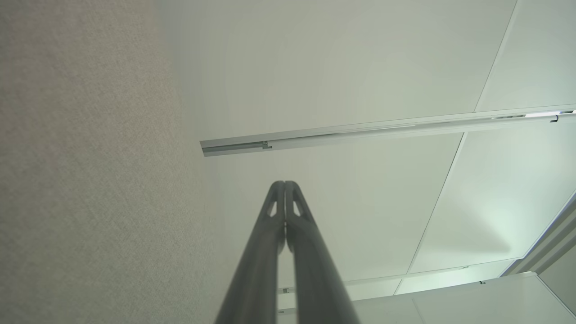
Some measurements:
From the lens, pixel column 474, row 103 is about 18.8 in away.
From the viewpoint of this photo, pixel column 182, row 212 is 12.2 in away.
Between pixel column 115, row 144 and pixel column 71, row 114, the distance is 1.8 in.
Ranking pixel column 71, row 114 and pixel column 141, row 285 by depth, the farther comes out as pixel column 141, row 285.
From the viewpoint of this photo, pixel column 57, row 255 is 5.3 in away.
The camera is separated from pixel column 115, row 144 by 7.5 in.
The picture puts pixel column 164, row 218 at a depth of 10.3 in.
